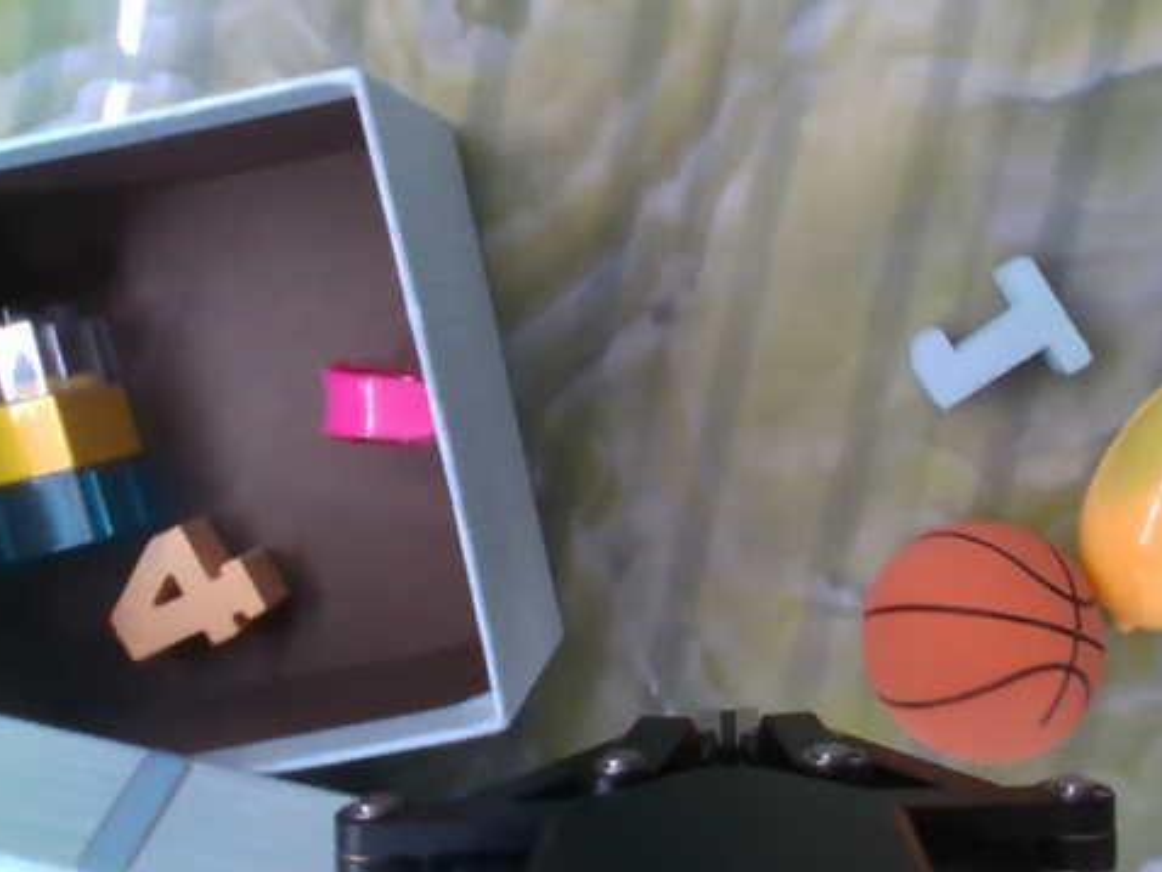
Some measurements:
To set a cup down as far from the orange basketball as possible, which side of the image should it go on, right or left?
Left
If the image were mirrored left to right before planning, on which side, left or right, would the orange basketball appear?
Left
